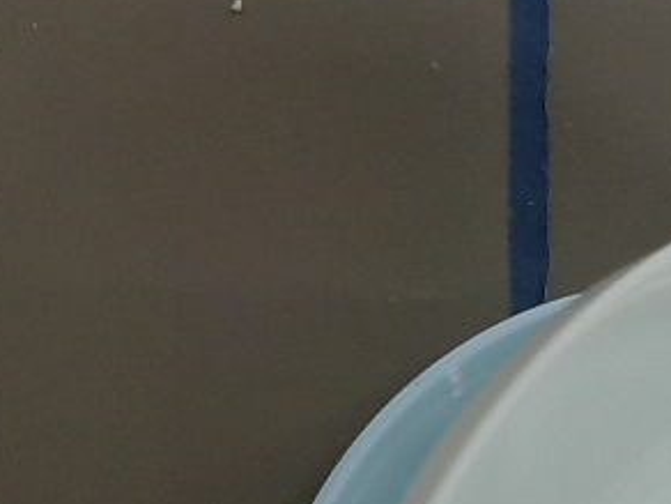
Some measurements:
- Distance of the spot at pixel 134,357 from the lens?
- Depth: 23.6 centimeters.
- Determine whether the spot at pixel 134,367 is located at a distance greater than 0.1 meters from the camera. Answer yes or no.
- yes
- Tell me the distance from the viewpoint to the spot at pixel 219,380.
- Approximately 23.9 centimeters.
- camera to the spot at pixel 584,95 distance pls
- Its depth is about 26.1 centimeters.
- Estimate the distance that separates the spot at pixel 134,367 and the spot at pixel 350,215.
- Roughly 5.9 centimeters in a straight line.
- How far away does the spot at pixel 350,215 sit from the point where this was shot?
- Approximately 24.8 centimeters.
